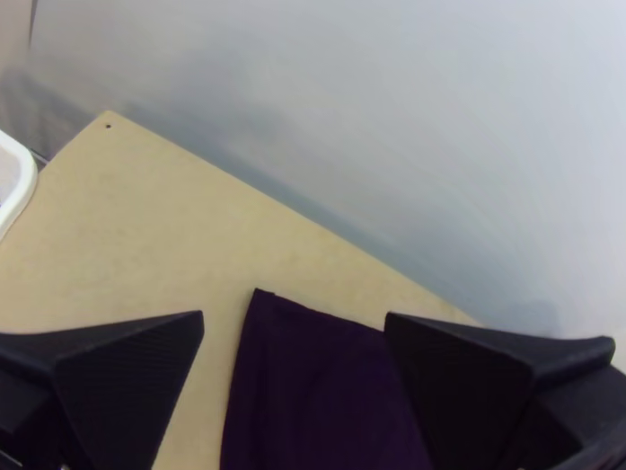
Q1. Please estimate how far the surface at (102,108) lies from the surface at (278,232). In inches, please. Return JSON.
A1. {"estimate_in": 17.3}

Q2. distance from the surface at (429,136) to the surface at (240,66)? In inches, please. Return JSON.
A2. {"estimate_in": 11.5}

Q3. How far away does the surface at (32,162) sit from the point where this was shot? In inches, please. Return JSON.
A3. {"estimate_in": 8.6}

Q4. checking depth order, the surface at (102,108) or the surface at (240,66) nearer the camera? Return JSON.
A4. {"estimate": "surface at (240,66)"}

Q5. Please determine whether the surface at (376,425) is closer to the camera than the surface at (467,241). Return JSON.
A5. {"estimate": true}

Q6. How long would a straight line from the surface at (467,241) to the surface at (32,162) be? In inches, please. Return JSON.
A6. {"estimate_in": 27.0}

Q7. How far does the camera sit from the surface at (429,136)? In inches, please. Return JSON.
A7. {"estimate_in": 16.5}

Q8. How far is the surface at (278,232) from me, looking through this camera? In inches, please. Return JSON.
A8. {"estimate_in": 14.6}

